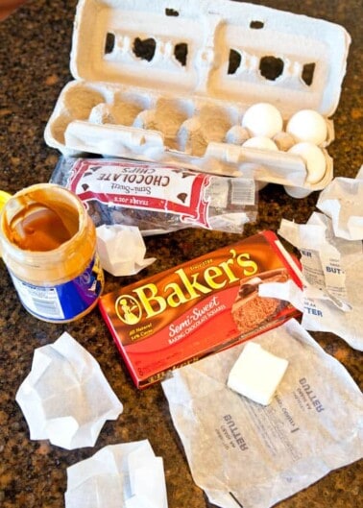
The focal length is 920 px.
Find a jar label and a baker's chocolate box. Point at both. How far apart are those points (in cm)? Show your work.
Jar label: pixel (62, 295), depth: about 81.7 cm
Baker's chocolate box: pixel (199, 307), depth: about 86.4 cm
Offset across the image: about 12.2 cm
Depth offset = 86.4 - 81.7 = 4.7 cm
Total distance = sqrt(offset across the image^2 + depth offset^2) = sqrt(12.2^2 + 4.7^2) = 13.1 cm
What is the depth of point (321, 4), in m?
1.12
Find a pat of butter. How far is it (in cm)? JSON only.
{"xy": [256, 374], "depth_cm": 82.6}
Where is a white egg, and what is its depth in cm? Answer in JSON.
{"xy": [307, 127], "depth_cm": 95.0}
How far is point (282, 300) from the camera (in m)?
0.88
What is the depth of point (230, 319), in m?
0.86
